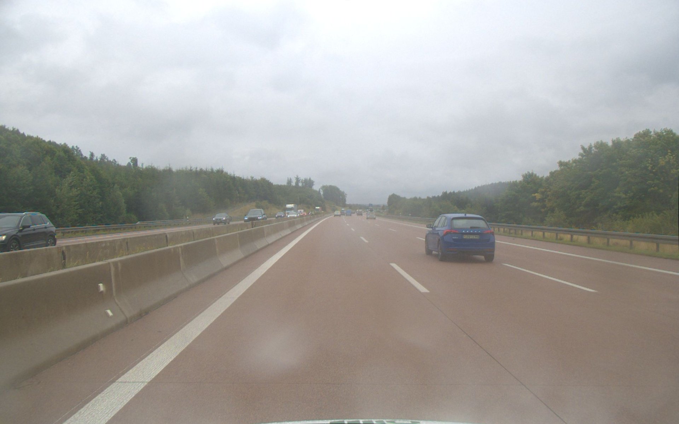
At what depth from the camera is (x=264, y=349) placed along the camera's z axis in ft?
20.5

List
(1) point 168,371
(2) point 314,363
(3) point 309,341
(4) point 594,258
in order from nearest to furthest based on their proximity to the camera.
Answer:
(1) point 168,371 → (2) point 314,363 → (3) point 309,341 → (4) point 594,258

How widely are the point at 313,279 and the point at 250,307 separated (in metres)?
3.69

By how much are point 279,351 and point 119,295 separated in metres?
2.84

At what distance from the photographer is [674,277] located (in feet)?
46.3

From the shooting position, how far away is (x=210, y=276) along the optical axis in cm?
1272

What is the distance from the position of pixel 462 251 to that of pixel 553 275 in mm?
2868

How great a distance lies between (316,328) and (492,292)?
15.6ft

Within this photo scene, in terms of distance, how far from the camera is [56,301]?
19.8 feet

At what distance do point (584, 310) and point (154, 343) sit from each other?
21.6 feet

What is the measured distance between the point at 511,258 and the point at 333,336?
527 inches

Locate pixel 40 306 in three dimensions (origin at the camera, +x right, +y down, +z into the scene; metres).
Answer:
(-3.04, 0.93, 5.69)

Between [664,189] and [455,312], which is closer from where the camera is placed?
[455,312]

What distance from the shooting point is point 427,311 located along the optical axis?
8.79m

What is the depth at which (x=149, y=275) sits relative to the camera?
29.8ft

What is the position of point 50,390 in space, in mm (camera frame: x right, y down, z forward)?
(-2474, 1458, 4801)

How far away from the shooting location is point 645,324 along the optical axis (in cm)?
809

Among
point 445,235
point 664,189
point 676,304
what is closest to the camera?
point 676,304

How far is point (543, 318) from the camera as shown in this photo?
27.9 feet

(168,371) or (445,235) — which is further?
(445,235)

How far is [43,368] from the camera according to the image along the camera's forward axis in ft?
17.5

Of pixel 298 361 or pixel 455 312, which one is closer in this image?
pixel 298 361

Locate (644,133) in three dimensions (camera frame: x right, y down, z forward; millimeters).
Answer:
(41977, -10010, 79917)
